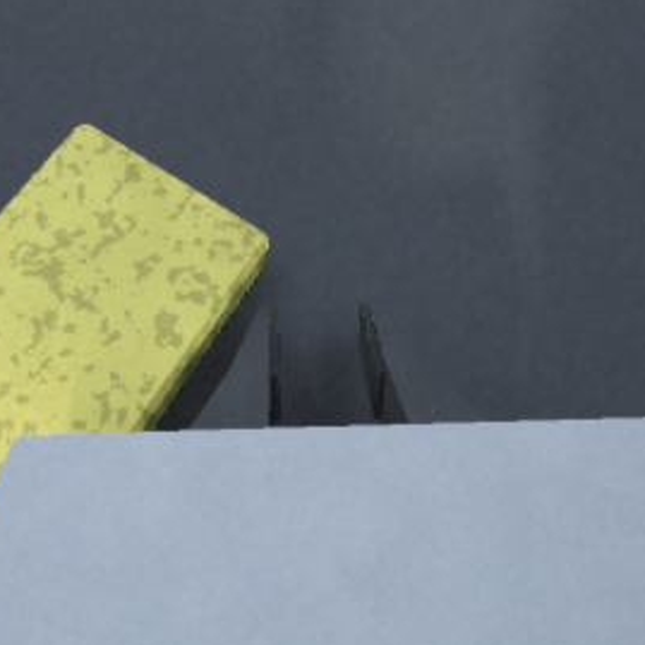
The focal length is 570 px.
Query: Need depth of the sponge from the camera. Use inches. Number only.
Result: 5.5
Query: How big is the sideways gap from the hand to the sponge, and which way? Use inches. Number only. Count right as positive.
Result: -2.7
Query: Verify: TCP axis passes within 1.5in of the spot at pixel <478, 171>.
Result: no
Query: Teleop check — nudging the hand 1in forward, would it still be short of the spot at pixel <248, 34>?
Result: yes
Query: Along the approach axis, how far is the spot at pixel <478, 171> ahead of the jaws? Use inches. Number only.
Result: 2.0
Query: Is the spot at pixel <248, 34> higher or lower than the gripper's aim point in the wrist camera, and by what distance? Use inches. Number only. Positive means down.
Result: -2.5
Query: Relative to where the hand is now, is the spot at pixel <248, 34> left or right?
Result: left
